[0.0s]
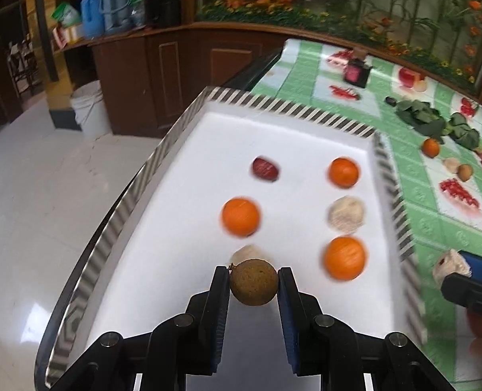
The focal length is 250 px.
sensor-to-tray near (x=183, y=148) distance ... 260 millimetres
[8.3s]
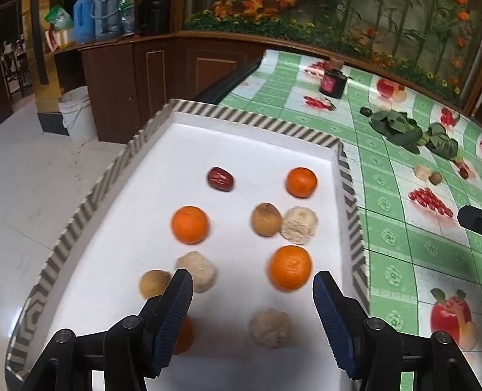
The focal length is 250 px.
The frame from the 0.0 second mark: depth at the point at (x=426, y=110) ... 370 millimetres
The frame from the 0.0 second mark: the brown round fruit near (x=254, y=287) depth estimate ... 108 millimetres
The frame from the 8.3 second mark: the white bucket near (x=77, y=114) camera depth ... 1422 millimetres
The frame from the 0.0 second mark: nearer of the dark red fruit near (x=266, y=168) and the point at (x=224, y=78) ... the dark red fruit near (x=266, y=168)
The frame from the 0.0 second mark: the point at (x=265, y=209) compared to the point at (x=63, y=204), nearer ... the point at (x=265, y=209)
